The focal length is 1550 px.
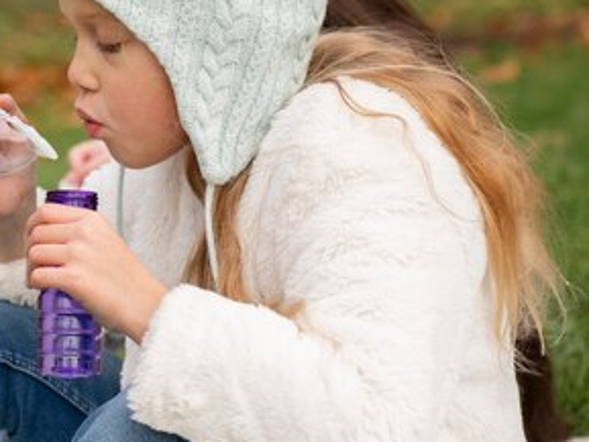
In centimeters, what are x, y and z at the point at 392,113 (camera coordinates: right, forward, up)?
(13, 203, 14)

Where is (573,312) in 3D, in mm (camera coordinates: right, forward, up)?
(643, 3678, -211)

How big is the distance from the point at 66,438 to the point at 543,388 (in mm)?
885

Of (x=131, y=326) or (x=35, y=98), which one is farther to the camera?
(x=35, y=98)

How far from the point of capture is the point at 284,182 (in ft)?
6.70

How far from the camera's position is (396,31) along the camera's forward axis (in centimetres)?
270

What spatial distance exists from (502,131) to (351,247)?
420 millimetres

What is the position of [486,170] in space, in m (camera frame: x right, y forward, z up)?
(0.25, 2.09, 0.07)

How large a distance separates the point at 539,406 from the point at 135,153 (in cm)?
100

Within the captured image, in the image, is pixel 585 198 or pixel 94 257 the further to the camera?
pixel 585 198

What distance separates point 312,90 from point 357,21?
82cm

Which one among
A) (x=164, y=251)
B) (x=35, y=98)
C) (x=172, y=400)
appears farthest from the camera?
(x=35, y=98)

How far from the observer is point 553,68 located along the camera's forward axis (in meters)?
6.88

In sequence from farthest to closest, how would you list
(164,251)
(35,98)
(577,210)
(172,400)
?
(35,98), (577,210), (164,251), (172,400)

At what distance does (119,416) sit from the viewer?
197 cm

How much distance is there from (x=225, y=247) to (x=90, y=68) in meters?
0.31

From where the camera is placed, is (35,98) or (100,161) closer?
(100,161)

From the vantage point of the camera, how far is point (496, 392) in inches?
85.2

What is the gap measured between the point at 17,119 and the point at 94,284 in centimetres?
47

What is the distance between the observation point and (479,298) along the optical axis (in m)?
2.15

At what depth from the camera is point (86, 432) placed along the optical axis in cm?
200

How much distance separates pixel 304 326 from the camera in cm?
190

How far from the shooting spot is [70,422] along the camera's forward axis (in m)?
2.40
